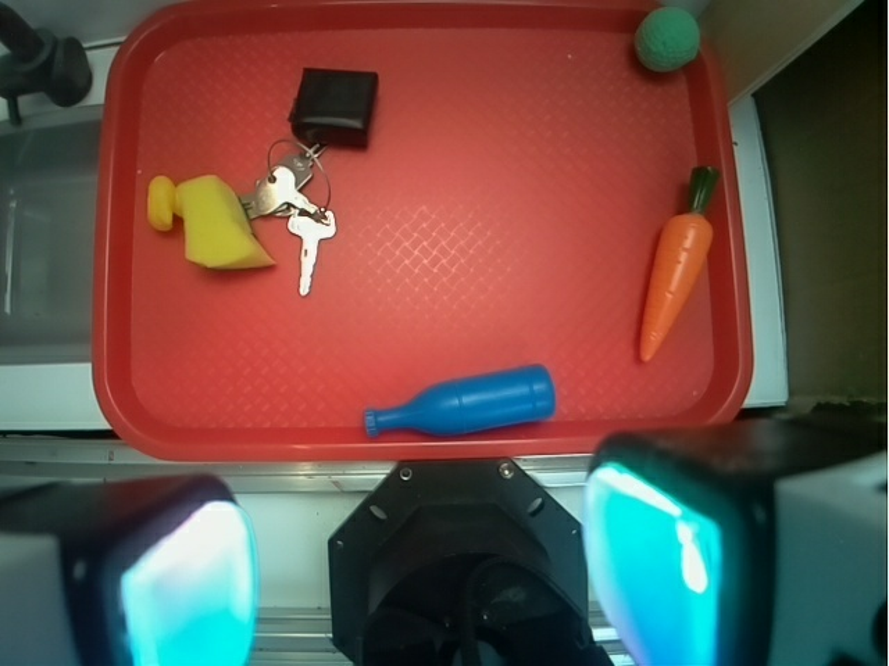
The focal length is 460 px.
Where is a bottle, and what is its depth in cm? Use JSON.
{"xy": [466, 404], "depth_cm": 27.2}
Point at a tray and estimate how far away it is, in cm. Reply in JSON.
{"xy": [417, 439], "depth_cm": 28.8}
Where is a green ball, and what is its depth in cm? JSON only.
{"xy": [666, 39], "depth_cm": 28.8}
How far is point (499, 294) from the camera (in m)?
0.307
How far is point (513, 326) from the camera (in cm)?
30.6
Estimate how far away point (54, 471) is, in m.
0.305
